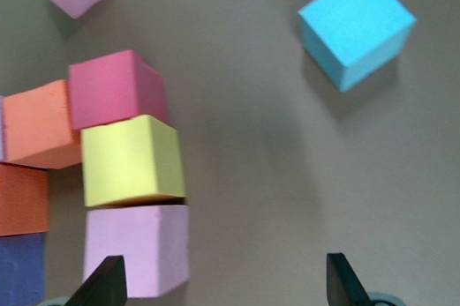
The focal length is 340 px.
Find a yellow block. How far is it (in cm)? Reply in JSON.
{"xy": [132, 165], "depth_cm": 26.1}
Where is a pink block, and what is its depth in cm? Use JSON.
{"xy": [150, 235], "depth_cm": 24.6}
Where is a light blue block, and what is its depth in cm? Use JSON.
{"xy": [356, 24], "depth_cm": 25.0}
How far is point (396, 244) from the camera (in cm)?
26.9
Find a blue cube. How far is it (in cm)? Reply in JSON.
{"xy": [3, 265], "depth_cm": 28.3}
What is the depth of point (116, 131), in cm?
27.0
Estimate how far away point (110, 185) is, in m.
0.262
